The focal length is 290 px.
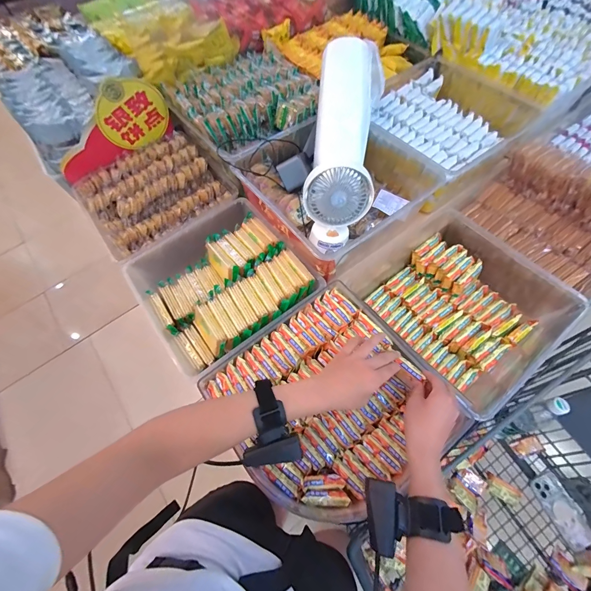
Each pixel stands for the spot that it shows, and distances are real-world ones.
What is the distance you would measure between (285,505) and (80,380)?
1.378 metres

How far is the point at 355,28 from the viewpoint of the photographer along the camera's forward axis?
76.1 centimetres

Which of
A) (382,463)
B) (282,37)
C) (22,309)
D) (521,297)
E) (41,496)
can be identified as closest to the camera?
(41,496)

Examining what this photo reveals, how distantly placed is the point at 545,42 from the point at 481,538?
111.7cm

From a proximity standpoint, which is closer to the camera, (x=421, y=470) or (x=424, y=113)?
(x=421, y=470)

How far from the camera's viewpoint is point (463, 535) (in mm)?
661

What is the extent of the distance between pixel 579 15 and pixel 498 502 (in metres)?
1.198

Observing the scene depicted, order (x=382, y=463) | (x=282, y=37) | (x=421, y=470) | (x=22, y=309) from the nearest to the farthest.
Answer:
(x=421, y=470) → (x=382, y=463) → (x=282, y=37) → (x=22, y=309)

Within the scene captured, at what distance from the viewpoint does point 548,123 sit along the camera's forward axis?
2.273 ft

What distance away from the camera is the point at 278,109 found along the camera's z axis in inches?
24.92

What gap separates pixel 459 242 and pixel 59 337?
1.700 m

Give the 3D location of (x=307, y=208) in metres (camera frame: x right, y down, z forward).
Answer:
(0.020, -0.140, 0.472)

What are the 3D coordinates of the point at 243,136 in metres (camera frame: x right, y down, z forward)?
(-0.113, -0.348, 0.642)

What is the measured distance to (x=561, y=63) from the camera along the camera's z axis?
616 mm

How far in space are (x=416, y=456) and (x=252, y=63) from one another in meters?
0.851

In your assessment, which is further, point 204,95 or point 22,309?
point 22,309

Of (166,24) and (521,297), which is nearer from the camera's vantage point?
(521,297)

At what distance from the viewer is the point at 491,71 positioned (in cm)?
64.9

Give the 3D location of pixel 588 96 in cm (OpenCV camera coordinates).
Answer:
(74.6, -50.7, 74.7)

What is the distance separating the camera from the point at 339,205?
456 mm

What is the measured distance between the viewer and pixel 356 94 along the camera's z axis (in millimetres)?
548

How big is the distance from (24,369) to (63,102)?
1.229 metres

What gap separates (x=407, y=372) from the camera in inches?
18.05
